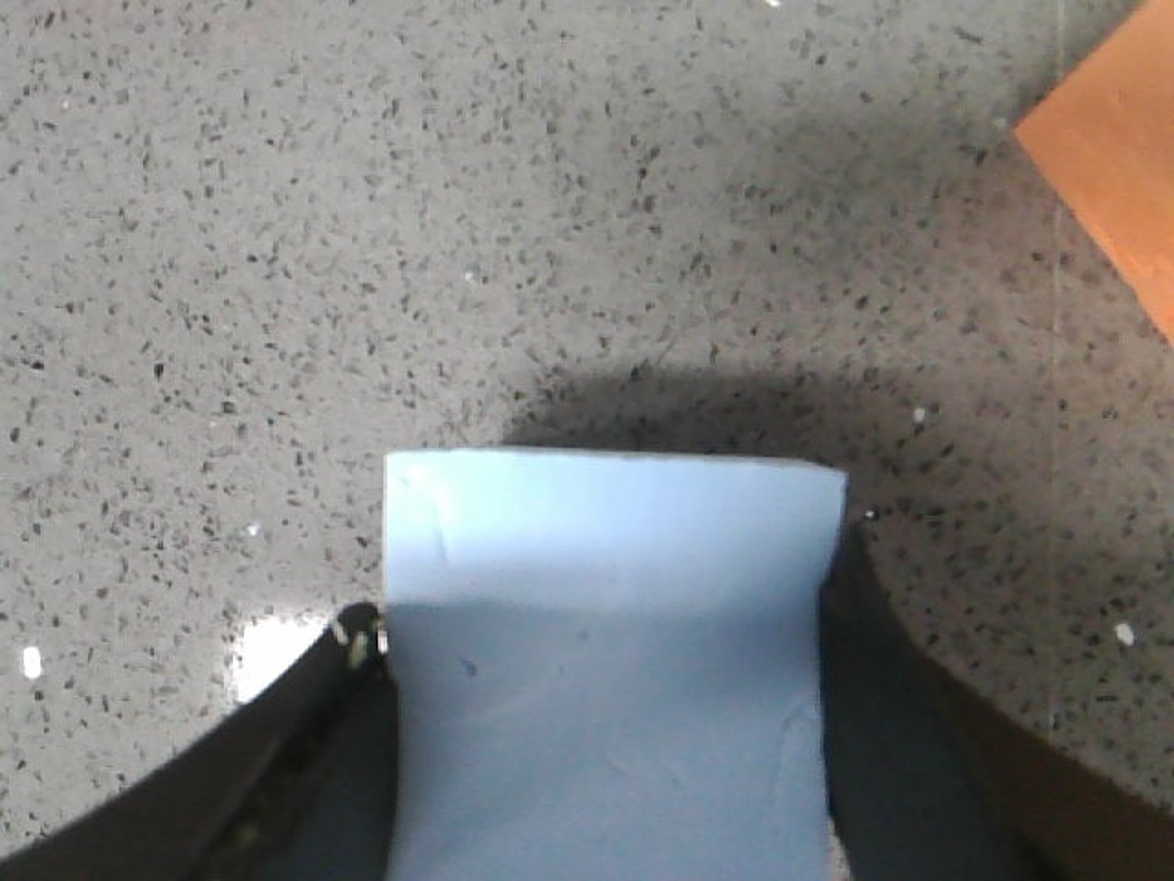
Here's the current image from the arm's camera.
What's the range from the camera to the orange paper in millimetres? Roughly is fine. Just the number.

148

